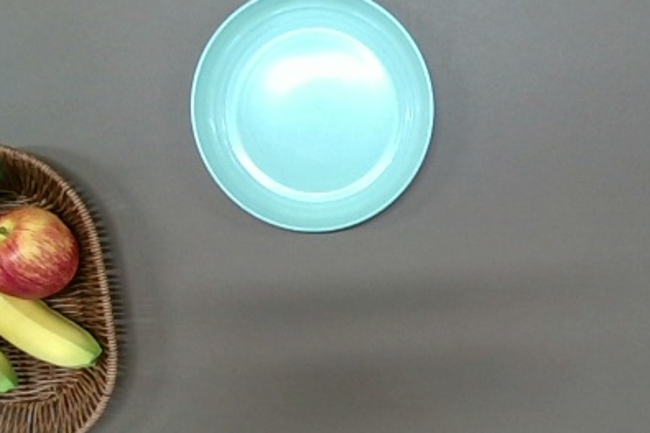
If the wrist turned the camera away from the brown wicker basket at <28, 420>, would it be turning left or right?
right

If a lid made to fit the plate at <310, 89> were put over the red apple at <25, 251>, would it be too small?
no

